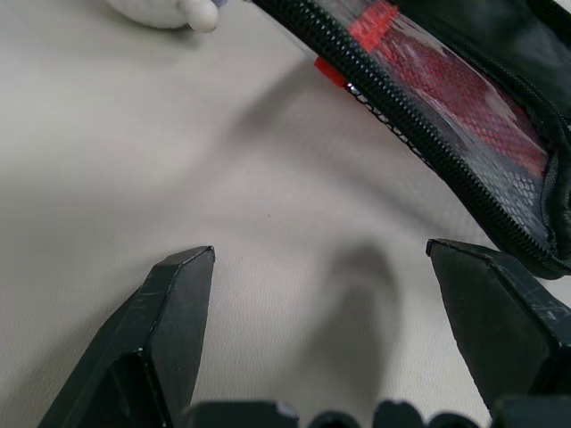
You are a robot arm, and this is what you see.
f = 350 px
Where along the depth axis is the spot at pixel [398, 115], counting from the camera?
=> It's about 8.9 cm away.
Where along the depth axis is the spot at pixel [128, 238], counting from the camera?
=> It's about 10.7 cm away.
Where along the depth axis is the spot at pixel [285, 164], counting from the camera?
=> It's about 13.5 cm away.
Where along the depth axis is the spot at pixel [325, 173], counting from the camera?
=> It's about 13.6 cm away.
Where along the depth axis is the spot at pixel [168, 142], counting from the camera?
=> It's about 13.0 cm away.
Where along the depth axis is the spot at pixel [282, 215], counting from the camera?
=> It's about 12.2 cm away.
